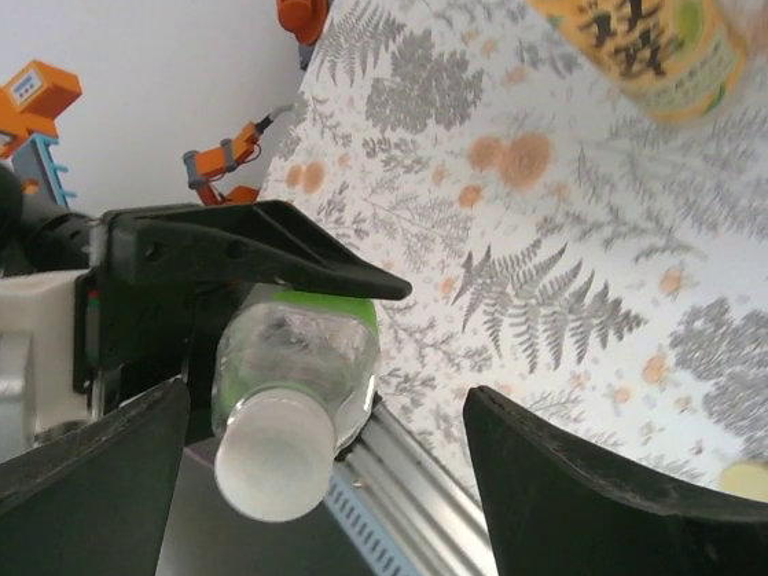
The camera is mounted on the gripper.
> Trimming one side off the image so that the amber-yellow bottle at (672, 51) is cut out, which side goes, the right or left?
right
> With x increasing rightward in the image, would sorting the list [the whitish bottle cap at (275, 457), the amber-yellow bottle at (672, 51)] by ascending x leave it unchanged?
yes
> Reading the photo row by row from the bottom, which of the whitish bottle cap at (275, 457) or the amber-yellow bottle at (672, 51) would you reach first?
the whitish bottle cap
